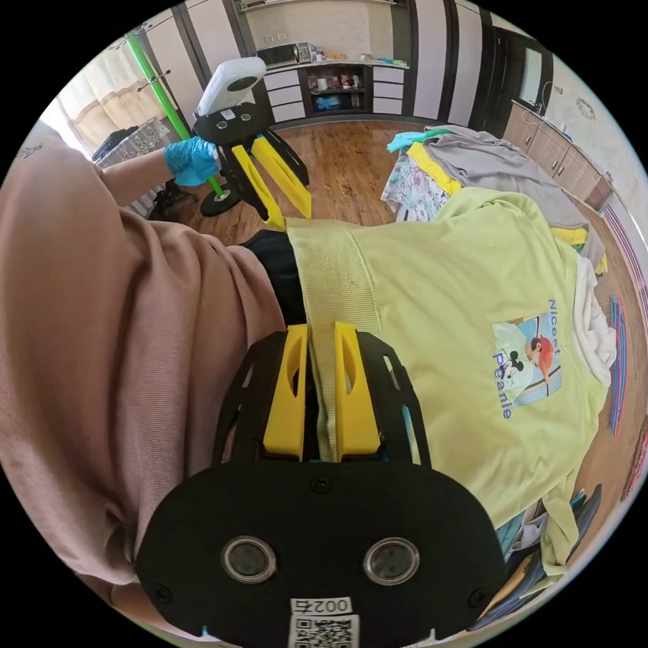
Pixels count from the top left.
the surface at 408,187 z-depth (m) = 0.637
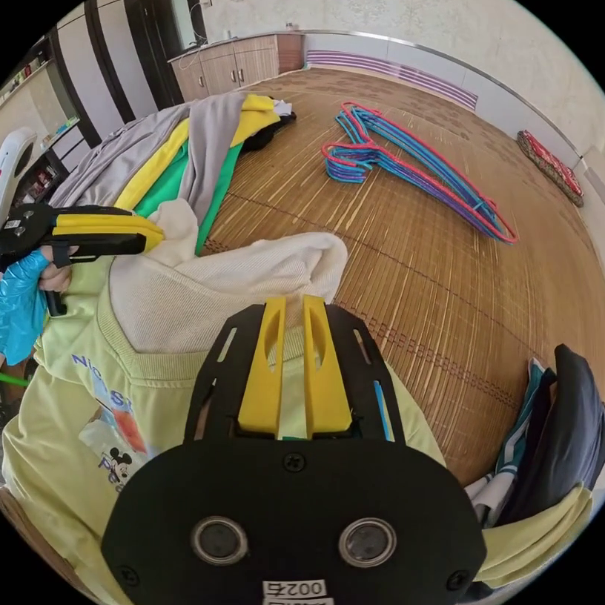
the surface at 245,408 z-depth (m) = 0.062
